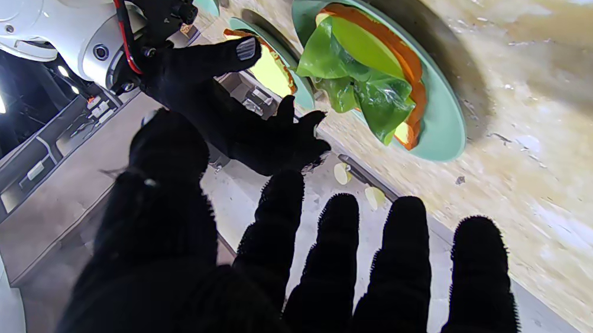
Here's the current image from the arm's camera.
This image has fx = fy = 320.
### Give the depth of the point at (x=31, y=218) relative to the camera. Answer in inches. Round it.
34 in

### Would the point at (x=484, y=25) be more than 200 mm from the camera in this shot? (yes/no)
No

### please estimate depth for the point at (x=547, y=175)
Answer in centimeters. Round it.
21 cm

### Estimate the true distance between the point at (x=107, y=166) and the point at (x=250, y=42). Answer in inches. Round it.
30 in

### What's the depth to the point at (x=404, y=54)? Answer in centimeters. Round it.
20 cm

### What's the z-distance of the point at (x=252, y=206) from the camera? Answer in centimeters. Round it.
73 cm

